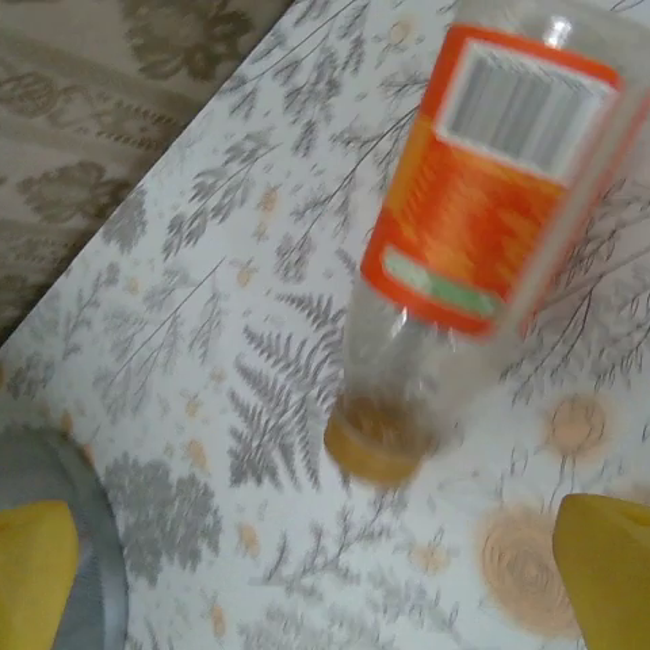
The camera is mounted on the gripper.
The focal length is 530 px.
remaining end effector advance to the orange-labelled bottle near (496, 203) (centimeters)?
6.8 cm
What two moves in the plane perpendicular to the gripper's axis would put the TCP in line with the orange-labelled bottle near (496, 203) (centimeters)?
4.8 cm right; 4.2 cm up
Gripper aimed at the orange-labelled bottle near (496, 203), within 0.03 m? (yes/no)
No
